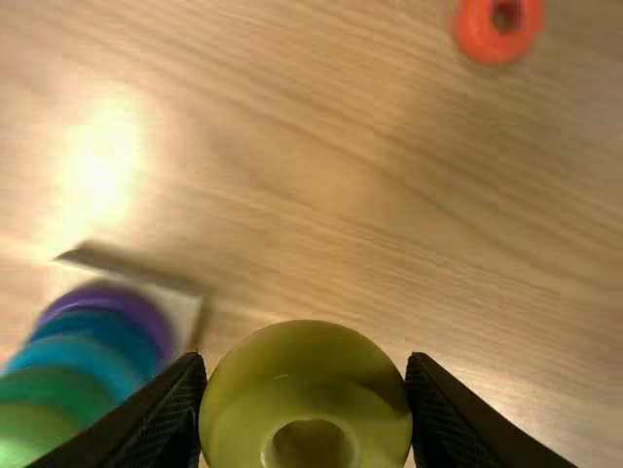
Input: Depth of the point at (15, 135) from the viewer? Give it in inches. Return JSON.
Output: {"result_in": 8.2}
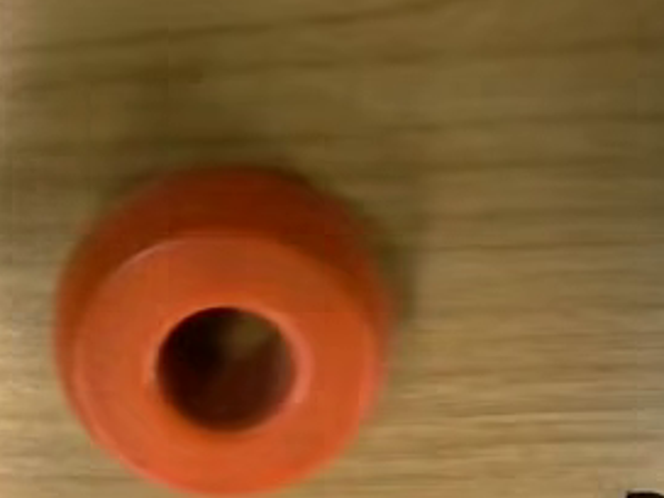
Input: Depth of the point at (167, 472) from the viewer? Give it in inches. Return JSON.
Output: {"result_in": 4.7}
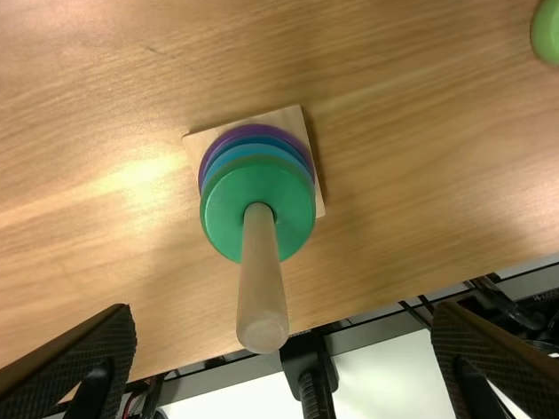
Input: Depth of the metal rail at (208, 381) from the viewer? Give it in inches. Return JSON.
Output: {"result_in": 13.5}
